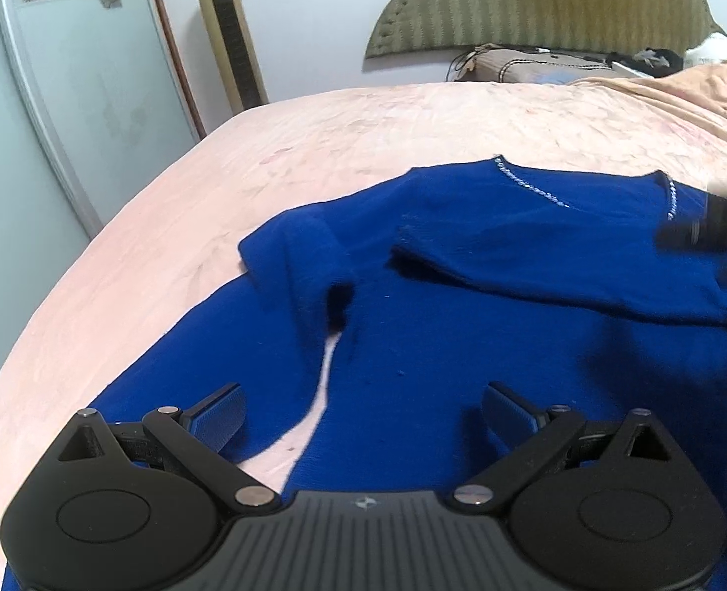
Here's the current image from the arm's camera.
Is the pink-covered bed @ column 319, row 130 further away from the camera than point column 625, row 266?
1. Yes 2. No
1. Yes
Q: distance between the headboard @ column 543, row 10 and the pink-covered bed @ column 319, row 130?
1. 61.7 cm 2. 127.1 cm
2. 127.1 cm
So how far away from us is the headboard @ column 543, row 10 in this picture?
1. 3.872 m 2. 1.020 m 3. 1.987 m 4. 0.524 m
2. 1.020 m
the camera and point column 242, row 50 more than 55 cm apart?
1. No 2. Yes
2. Yes
